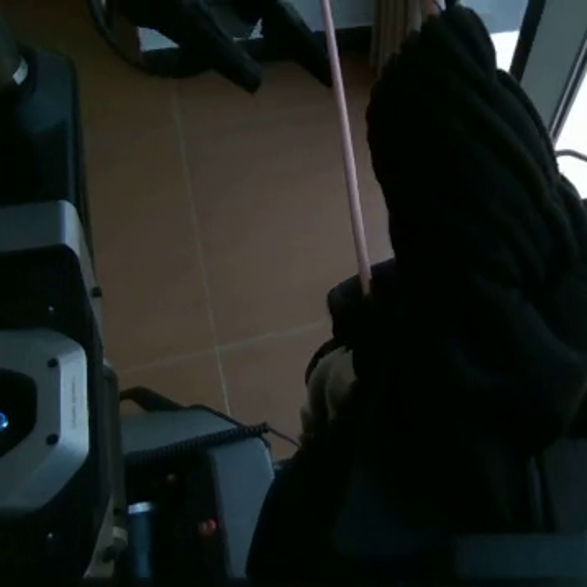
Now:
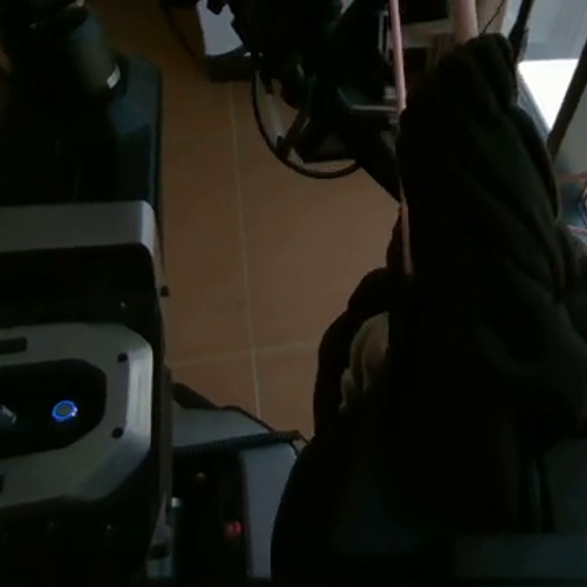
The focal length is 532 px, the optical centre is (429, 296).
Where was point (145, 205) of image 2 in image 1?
[66, 205]
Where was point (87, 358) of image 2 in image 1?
[13, 366]
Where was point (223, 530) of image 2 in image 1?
[198, 529]
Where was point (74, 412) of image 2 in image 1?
[5, 423]
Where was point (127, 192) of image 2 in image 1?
[44, 193]
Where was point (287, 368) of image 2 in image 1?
[257, 361]
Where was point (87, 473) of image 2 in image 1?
[19, 485]
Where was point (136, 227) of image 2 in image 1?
[58, 228]
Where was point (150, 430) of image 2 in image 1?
[87, 433]
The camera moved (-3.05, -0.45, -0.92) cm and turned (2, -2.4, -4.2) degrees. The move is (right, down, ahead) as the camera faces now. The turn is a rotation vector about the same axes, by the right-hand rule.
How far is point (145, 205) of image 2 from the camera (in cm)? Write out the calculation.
In image 1: (66, 205)
Lens distortion: small
With the camera's turn undone = (66, 205) rotated by (-2, 2.4, 4.2) degrees = (106, 202)
Parallax in x = 106 − 145 = -39 px
Pixels from centre = 106 − 429 = -323 px
Depth = (focal length × move right − pixels from centre × move ahead) / parallax = (532 × (-3.05) − (-323) × (-0.92)) / (-39) = (-1622.6 − 297.16) / (-39) = -1919.76 / (-39) = 49.2 cm
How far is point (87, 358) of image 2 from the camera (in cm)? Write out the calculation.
In image 1: (13, 366)
Lens distortion: too large to triangulate
Depth ≈ 42.9 cm
